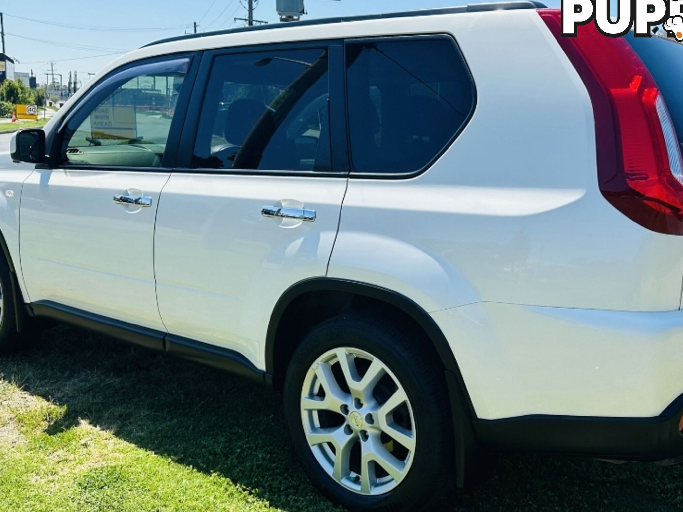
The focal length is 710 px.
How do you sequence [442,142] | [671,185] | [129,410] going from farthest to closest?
[129,410] > [442,142] > [671,185]

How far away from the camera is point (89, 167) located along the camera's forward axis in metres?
3.96

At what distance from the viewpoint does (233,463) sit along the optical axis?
332 centimetres

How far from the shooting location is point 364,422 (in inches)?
110

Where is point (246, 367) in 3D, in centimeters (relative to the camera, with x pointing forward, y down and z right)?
(323, 50, -43)

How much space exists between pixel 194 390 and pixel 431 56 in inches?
96.7

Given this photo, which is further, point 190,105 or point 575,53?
point 190,105

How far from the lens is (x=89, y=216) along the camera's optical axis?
380 cm

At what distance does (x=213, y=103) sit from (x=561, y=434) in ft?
7.17

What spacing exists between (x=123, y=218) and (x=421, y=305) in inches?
70.4

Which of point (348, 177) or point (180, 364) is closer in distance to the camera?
point (348, 177)

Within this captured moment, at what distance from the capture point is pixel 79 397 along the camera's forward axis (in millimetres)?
4086

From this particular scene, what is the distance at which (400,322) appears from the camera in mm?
2703

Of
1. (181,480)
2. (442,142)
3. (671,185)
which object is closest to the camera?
(671,185)

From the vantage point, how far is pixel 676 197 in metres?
2.15

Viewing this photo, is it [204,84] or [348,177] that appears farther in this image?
[204,84]

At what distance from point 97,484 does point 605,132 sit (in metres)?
2.54

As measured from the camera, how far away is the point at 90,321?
396 cm

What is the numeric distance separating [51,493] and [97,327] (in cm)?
105

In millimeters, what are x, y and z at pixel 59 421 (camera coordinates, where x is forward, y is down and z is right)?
(3795, 861, -1465)

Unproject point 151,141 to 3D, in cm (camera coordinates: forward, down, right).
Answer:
(371, -59, -97)

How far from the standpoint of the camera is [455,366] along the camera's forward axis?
2489mm

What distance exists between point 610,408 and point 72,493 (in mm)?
2245
